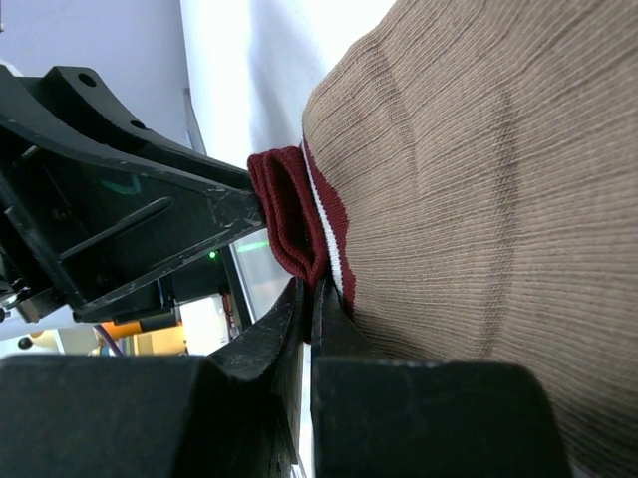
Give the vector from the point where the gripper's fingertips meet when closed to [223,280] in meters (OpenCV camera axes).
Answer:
(-0.116, 0.032, 0.308)

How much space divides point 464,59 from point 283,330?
0.068 meters

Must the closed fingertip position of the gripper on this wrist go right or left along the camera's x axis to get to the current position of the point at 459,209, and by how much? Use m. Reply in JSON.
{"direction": "right", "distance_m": 0.033}

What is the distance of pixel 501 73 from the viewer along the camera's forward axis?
0.207ft

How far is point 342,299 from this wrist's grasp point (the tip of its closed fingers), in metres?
0.017

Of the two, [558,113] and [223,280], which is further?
[223,280]

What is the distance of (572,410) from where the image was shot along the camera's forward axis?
0.213 feet

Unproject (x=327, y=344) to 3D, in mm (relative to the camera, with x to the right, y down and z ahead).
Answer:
(0, 23, 83)

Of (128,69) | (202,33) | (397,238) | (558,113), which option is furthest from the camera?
(128,69)

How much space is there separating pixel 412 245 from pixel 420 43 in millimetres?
47

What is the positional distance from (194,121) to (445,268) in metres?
0.538

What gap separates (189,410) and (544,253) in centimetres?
5.9

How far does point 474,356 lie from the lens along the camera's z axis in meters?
0.087

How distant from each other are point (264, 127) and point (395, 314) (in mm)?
134

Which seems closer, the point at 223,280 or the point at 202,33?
the point at 202,33

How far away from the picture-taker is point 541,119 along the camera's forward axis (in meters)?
0.059

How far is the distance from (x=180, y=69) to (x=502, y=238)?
0.603 m

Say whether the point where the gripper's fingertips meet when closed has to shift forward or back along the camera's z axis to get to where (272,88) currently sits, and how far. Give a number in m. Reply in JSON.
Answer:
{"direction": "forward", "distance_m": 0.029}

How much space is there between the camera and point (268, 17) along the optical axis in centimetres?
16.4

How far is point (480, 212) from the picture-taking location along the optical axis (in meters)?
0.076

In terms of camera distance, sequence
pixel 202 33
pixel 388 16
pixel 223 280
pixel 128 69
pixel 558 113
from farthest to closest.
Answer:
pixel 128 69 → pixel 223 280 → pixel 202 33 → pixel 388 16 → pixel 558 113

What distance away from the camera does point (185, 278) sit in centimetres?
44.2

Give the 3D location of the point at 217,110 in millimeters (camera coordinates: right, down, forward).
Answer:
(-98, -114, 349)

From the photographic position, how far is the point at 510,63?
6.1 cm

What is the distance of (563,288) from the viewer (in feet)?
0.205

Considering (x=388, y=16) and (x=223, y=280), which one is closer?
(x=388, y=16)

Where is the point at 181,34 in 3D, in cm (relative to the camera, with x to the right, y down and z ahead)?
(-19.8, -27.6, 52.9)
